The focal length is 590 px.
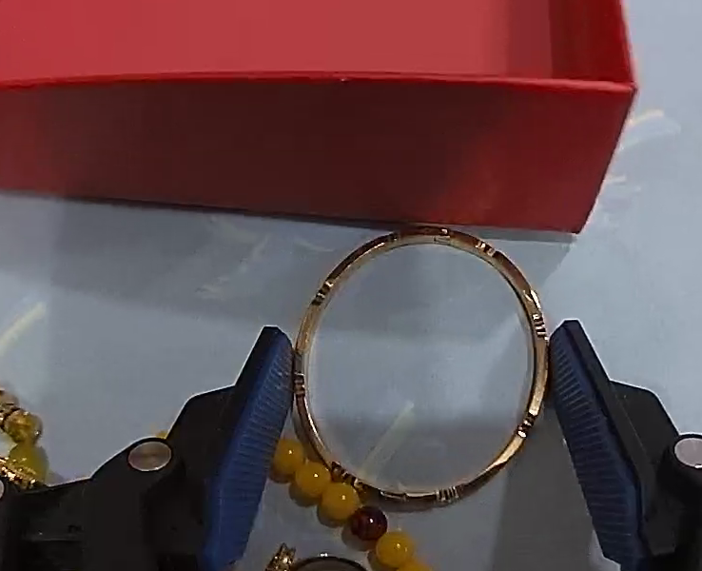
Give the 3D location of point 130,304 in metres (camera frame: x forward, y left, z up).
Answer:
(0.143, 0.056, -0.006)

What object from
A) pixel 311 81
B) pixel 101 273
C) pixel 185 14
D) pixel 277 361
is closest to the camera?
pixel 311 81

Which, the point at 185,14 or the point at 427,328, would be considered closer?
the point at 427,328

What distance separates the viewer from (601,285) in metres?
0.127

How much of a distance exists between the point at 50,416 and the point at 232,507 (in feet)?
0.255

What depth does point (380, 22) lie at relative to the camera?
167 mm

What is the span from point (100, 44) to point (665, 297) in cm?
19.4

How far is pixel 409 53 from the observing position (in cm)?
15.9

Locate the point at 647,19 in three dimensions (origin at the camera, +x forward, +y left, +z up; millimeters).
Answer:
(155, -93, 82)

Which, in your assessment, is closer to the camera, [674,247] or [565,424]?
[565,424]

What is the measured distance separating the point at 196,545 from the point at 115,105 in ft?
0.274

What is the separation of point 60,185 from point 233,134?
0.070 m

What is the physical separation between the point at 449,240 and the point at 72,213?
0.106 metres

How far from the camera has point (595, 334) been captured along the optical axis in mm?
122

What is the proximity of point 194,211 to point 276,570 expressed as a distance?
90 mm

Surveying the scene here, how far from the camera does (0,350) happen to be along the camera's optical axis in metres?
0.144

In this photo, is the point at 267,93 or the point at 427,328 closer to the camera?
the point at 267,93

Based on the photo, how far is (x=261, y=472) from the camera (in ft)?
0.326

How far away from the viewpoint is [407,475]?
0.118m

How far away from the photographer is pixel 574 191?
0.113 m

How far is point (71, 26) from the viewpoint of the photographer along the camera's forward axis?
19.1 cm

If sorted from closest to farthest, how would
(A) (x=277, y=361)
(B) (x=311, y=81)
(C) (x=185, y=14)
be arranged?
(B) (x=311, y=81), (A) (x=277, y=361), (C) (x=185, y=14)

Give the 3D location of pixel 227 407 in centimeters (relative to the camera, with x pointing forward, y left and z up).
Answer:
(9.7, 2.1, -2.1)
